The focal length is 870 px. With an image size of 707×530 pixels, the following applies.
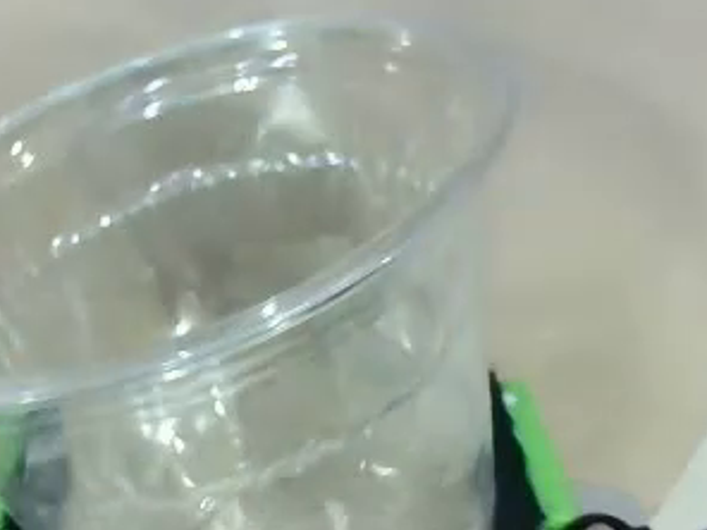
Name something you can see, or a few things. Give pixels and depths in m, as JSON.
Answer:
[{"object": "cup", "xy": [180, 292], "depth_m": 0.144}]

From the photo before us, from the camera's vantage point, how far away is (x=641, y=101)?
152 mm

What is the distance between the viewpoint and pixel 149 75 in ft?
0.459

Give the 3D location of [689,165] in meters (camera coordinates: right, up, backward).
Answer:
(0.064, 0.017, -0.158)

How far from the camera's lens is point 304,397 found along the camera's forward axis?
0.118 meters

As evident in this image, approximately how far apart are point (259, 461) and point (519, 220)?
6.8 centimetres

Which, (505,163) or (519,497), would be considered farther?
(505,163)

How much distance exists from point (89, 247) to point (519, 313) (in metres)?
0.080

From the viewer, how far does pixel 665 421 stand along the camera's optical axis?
0.178 metres

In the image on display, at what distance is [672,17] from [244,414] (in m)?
0.101

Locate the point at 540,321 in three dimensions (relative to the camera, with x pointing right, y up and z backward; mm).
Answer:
(36, -11, -166)

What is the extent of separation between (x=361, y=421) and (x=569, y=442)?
0.238ft

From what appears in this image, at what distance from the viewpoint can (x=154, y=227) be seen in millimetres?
143

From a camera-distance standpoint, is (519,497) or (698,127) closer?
(519,497)

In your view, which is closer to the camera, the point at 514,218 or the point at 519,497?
the point at 519,497

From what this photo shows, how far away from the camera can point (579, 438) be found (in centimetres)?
17.7

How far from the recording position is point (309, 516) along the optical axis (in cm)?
12.4

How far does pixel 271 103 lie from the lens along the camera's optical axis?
0.141 metres
